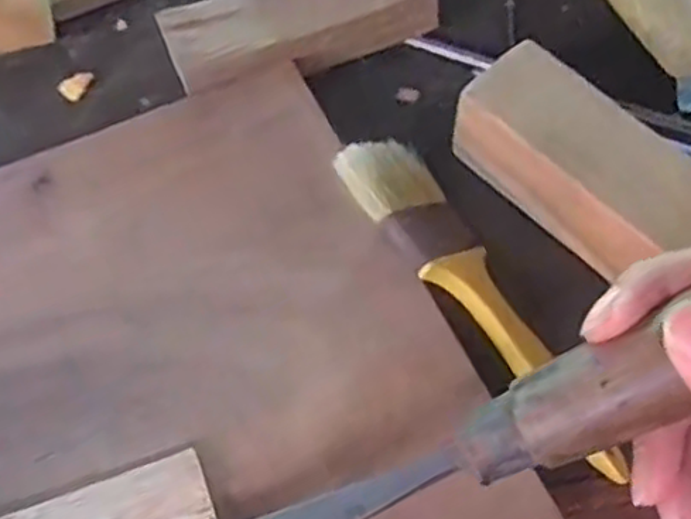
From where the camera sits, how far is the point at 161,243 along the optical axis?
355 millimetres

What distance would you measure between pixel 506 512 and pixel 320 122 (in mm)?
190

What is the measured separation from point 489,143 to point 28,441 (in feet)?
0.739

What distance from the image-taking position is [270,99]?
15.34 inches

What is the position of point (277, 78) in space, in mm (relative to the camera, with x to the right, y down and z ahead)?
(-31, -83, 400)

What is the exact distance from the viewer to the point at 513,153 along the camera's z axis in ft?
1.216

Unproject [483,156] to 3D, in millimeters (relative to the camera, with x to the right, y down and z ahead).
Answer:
(64, -47, 391)

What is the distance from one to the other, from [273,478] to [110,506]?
5.9cm

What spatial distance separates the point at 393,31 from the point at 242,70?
0.259ft

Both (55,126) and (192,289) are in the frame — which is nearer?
(192,289)

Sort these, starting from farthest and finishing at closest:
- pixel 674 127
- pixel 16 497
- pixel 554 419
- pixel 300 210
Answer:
pixel 674 127 → pixel 300 210 → pixel 16 497 → pixel 554 419

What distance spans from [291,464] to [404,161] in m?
0.146

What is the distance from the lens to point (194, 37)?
413 millimetres

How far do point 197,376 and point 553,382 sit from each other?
0.496 feet

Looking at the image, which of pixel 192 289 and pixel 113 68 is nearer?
pixel 192 289

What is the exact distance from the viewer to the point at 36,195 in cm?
37.7

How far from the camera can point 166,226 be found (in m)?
0.358

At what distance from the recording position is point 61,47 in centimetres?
44.9

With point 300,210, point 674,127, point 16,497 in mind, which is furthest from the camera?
point 674,127

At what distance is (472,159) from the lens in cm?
40.1

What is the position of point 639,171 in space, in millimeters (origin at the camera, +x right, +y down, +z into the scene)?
(121, -36, 346)

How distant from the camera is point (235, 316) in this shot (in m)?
0.338

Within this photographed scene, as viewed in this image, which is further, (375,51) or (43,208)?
(375,51)
